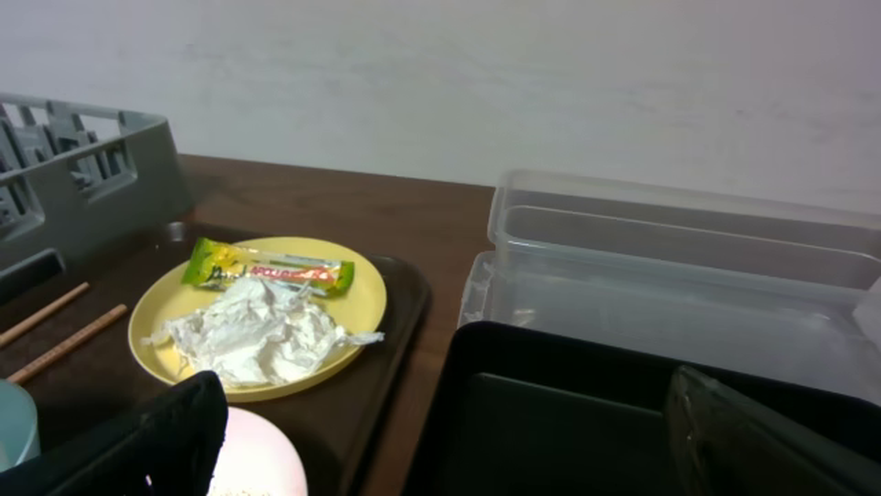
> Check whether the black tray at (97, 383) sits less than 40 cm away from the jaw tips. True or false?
True.
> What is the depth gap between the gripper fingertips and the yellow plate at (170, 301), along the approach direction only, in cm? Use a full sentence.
Projected onto the approach axis, the distance from the fingertips to the yellow plate at (170, 301) comes to 22.8 cm.
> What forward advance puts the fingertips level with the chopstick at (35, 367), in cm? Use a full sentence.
The approach-axis offset between the TCP and the chopstick at (35, 367) is 16.2 cm.
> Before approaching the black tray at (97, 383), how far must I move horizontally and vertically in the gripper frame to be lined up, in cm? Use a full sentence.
The sideways and vertical offset from the gripper's axis to the black tray at (97, 383) is 22.6 cm to the left and 13.3 cm down.
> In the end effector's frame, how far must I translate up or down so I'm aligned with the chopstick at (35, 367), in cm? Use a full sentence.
The up/down offset of the chopstick at (35, 367) from the tool axis, in the gripper frame, is 12.6 cm down.
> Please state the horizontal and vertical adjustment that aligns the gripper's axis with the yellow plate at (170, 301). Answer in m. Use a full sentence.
The sideways and vertical offset from the gripper's axis to the yellow plate at (170, 301) is 0.212 m to the left and 0.114 m down.
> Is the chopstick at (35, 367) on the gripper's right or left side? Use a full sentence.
Measured against the claw, the chopstick at (35, 367) lies left.
